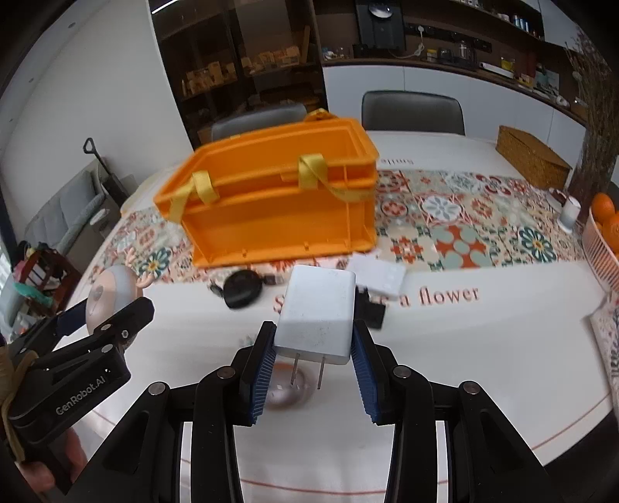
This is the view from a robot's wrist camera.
Q1. Depth estimate for point (375, 446), please.
a) 27.8 centimetres
b) 17.6 centimetres
A1. b

Q2. Depth of point (286, 229) from the viewer?
a) 31.9 centimetres
b) 69.0 centimetres
A2. a

Q3. Tell me the distance from the camera to point (151, 362).
a) 26.2 centimetres
b) 15.4 centimetres
c) 9.1 centimetres
d) 44.5 centimetres
A3. a

